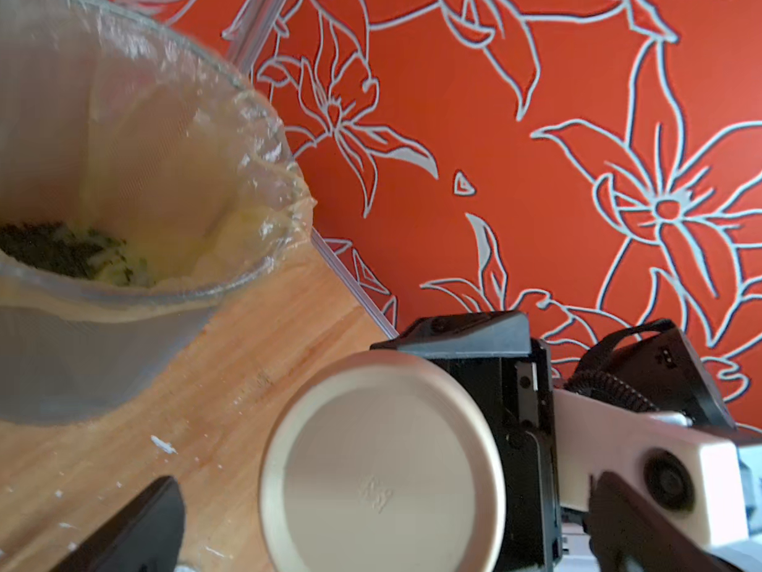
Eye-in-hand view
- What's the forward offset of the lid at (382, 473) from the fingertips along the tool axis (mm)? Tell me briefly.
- 31 millimeters in the pointing direction.
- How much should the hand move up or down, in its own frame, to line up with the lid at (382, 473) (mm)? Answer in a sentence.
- You'd move 34 millimeters down.
